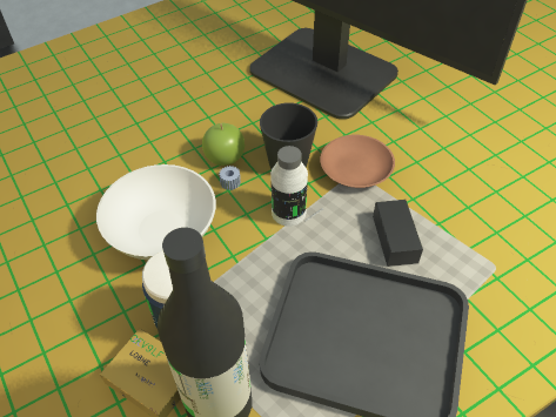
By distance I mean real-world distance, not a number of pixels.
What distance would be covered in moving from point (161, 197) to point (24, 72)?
435 mm

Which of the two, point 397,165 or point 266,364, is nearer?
point 266,364

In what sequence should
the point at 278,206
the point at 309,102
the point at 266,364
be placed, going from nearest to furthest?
1. the point at 266,364
2. the point at 278,206
3. the point at 309,102

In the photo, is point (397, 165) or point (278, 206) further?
point (397, 165)

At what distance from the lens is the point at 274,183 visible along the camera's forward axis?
0.760 meters

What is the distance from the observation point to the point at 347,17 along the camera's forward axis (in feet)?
3.008

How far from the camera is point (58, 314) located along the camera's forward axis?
28.51 inches

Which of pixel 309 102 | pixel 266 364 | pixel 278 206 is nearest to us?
pixel 266 364

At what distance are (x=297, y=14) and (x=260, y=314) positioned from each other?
0.671 meters

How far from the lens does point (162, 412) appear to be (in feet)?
2.044

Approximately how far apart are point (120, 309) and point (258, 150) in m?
0.331

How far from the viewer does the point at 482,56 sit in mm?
808

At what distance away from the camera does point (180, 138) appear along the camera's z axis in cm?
93.1

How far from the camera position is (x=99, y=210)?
2.530 ft

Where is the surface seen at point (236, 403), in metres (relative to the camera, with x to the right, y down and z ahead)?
(-0.041, 0.197, 0.581)

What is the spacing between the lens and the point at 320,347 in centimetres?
69.1

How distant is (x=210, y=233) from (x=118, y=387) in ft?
0.828

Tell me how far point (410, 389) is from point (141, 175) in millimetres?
457

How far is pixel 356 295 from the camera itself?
73.6 centimetres

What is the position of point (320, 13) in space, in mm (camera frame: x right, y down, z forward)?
(68, -318, 962)

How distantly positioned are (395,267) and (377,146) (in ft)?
0.690

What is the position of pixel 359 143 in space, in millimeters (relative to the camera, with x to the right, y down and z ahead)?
(123, -99, 900)
